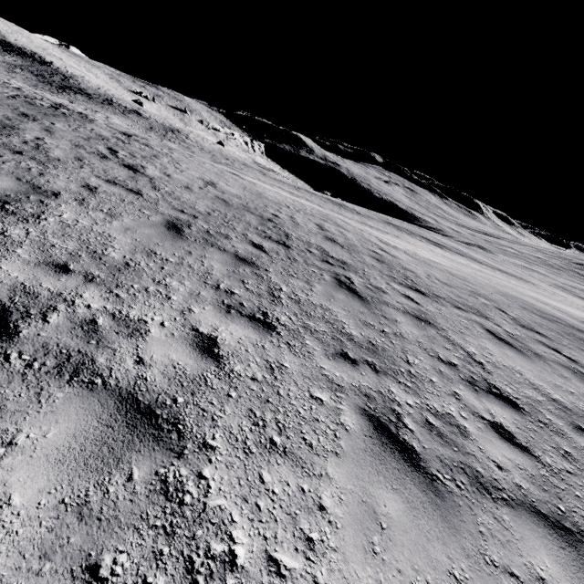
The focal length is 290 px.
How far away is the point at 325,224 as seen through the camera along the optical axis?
13016 millimetres

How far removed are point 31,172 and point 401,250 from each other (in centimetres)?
1364

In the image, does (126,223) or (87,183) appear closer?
(126,223)

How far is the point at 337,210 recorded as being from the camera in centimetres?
4188

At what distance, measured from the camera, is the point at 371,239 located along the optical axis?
14.2 metres

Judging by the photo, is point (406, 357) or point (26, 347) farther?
point (406, 357)

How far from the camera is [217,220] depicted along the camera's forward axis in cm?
796

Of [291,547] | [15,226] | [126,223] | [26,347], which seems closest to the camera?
[291,547]

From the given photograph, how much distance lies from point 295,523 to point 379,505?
79 centimetres

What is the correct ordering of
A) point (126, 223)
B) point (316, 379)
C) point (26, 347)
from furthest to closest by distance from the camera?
point (126, 223) > point (316, 379) > point (26, 347)

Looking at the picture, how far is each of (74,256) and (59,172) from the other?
174 inches

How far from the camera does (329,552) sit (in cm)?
201

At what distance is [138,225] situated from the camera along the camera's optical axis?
19.4 ft

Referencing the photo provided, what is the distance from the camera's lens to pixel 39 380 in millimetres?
2402

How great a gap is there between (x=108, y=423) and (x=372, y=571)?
219 cm

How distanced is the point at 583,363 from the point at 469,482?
7.50 meters

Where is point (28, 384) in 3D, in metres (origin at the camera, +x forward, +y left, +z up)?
(2.35, 2.11, -0.74)

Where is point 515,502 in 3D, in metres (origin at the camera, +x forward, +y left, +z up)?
(2.96, -2.26, -2.13)

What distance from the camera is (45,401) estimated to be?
2.27 metres

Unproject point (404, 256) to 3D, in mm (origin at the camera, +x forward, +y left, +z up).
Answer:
(12867, -4966, 1548)

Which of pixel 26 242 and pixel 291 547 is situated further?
pixel 26 242

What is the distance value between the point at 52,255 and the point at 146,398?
115 inches

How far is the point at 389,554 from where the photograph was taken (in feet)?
6.98
